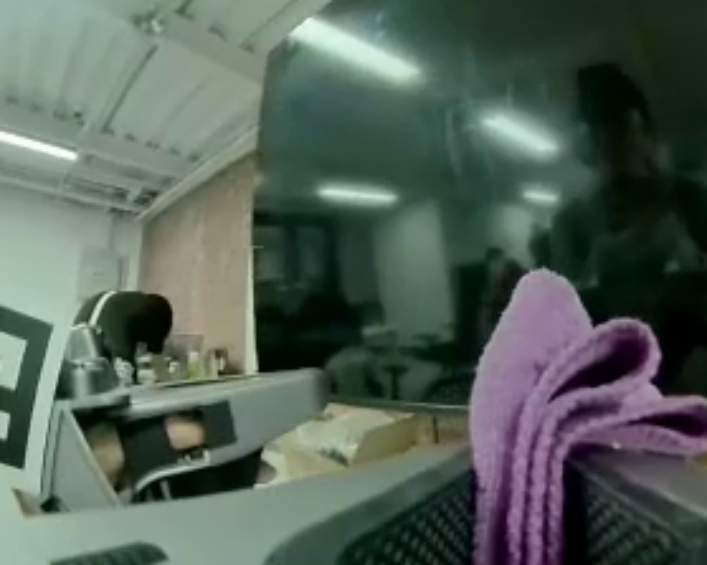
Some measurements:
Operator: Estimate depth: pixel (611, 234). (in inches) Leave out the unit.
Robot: 11.1
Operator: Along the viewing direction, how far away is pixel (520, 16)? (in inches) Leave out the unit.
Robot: 13.7
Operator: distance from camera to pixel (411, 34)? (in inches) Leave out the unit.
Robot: 18.7
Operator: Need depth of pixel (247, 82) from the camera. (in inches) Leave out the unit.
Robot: 98.1
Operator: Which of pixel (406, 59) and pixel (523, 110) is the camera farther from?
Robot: pixel (406, 59)
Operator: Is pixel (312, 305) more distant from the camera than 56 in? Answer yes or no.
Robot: No.
